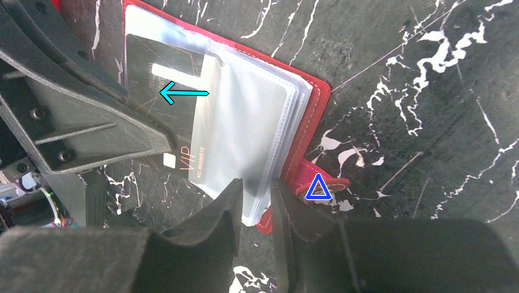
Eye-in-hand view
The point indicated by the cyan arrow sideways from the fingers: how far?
Looks like 5.6 centimetres to the left.
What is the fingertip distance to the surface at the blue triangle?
The surface at the blue triangle is 3.5 centimetres away.
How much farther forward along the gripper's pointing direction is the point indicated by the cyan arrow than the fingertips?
Approximately 4.7 centimetres.
